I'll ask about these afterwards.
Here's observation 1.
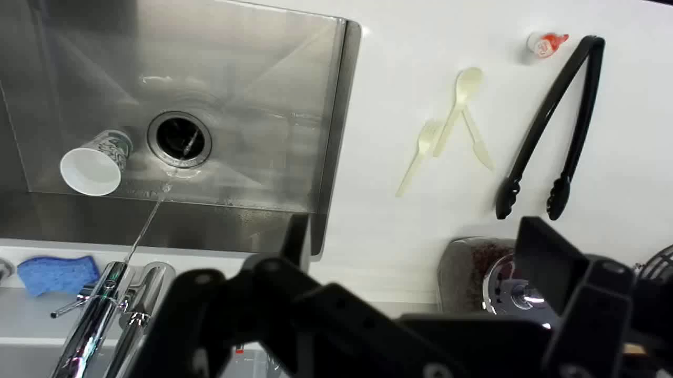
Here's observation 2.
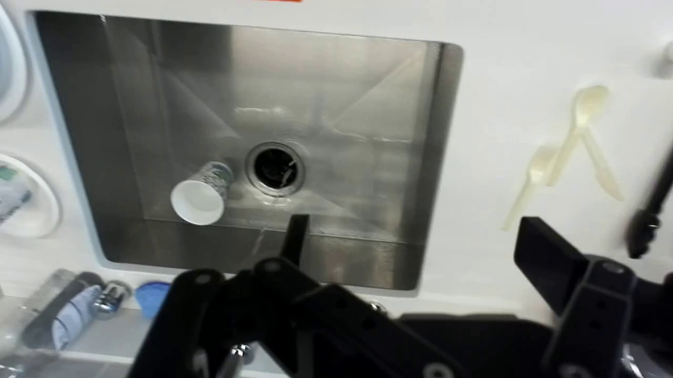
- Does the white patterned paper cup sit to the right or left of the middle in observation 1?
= left
